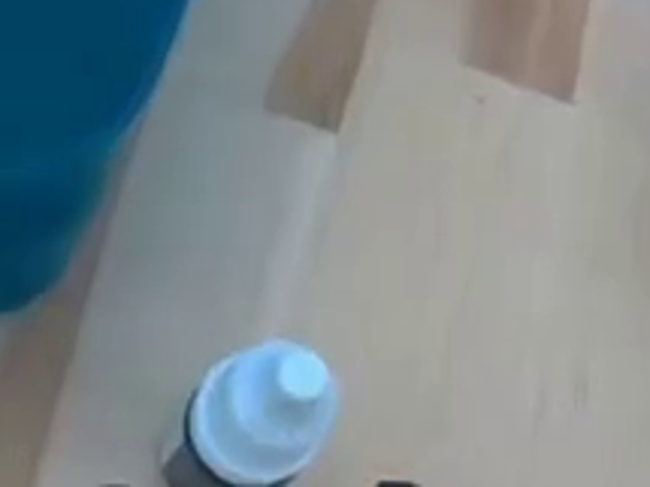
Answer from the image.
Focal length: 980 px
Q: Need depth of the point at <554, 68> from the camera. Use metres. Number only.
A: 0.219
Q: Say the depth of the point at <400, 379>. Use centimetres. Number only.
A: 17.8
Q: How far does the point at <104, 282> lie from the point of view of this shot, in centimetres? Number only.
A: 16.7
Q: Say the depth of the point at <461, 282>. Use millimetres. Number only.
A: 190
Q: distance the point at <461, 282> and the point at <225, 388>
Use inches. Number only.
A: 2.9
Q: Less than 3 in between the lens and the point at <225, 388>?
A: no
